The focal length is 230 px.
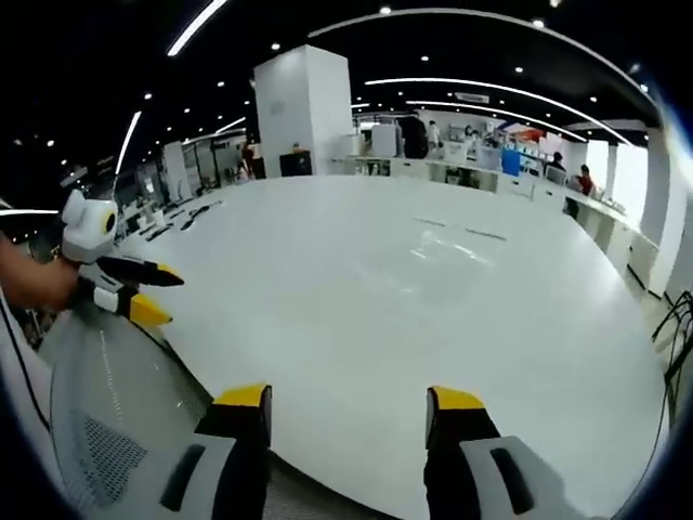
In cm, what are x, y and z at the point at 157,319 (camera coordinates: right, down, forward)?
(-19.0, 4.0, 16.9)

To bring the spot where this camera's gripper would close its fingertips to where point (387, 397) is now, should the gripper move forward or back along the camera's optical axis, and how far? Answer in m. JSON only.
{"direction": "forward", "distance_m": 0.070}

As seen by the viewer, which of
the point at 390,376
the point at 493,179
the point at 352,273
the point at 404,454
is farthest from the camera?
the point at 493,179

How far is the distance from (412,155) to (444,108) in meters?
4.991

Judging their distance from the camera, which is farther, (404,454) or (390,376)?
(390,376)

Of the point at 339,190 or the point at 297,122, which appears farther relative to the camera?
the point at 297,122

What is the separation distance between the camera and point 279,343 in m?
0.262

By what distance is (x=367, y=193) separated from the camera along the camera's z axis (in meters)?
0.835

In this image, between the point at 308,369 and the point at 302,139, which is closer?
the point at 308,369

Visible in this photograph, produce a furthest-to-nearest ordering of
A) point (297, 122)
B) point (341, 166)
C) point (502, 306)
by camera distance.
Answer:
point (341, 166), point (297, 122), point (502, 306)

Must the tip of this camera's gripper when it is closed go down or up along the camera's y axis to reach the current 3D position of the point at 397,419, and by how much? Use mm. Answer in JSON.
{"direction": "down", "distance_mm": 72}

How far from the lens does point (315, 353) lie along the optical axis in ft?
0.817

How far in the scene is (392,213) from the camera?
2.023 ft

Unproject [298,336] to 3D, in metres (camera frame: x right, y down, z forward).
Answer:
(-0.061, 0.071, 0.272)

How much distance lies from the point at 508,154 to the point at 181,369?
8.926 ft

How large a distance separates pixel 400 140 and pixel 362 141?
466 millimetres

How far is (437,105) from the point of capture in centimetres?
477.5

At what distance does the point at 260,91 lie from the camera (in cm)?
235.9

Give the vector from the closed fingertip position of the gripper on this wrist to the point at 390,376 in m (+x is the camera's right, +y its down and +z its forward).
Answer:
(0.032, 0.044, 0.090)

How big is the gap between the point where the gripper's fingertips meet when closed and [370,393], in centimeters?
9.4

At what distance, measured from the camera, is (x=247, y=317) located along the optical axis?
0.303m

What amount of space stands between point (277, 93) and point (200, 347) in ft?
11.124

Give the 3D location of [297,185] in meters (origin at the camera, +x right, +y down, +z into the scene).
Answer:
(-0.263, -0.488, 1.109)

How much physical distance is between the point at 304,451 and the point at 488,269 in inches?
15.62

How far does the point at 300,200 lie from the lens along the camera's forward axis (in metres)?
0.815

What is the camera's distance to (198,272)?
431 mm

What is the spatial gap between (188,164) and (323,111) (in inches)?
184.54
